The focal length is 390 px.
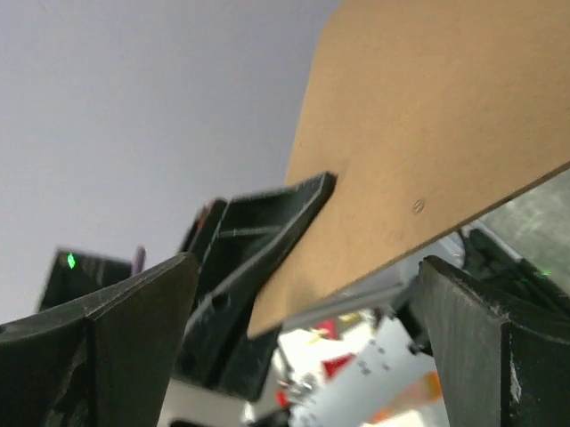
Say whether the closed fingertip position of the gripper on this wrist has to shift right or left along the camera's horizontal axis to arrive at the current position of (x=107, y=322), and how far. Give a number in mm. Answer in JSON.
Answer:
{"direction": "left", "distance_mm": 49}

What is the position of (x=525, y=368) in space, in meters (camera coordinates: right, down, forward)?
(0.045, 0.029, 0.067)

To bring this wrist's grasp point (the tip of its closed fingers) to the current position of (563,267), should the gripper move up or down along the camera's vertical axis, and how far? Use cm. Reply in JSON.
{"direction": "down", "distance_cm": 3.7}

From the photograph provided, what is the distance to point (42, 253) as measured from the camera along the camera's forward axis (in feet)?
1.952

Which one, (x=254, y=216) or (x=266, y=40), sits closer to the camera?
(x=254, y=216)

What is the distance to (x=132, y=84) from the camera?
49.1 centimetres

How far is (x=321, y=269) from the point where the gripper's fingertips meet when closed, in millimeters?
8

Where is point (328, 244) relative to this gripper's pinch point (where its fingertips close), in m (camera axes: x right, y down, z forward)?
(0.009, -0.005, 0.008)

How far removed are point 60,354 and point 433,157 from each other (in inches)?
4.30

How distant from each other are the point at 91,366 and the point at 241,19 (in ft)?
1.552

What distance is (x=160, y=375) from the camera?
12.0 cm

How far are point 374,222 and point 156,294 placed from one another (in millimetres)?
74

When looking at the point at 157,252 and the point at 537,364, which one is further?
the point at 157,252

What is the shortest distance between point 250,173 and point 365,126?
1.396ft

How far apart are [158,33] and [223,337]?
40.1 centimetres

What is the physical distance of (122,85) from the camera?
1.606 feet

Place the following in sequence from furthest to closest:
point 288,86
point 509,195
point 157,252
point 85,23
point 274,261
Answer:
point 157,252 > point 288,86 > point 85,23 > point 274,261 > point 509,195

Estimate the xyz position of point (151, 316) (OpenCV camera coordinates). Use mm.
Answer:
(-37, 29, 114)

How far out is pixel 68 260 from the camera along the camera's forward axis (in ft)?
0.856

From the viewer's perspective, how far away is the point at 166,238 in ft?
2.043

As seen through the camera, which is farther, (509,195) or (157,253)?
(157,253)

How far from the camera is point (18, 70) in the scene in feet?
1.510

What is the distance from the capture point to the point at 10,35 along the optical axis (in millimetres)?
440

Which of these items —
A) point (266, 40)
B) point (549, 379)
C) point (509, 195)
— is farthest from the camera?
point (266, 40)

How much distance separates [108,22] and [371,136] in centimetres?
41.0

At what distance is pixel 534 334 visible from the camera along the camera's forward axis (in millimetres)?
65

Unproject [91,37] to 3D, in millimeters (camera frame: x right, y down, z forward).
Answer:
(-217, -198, 455)
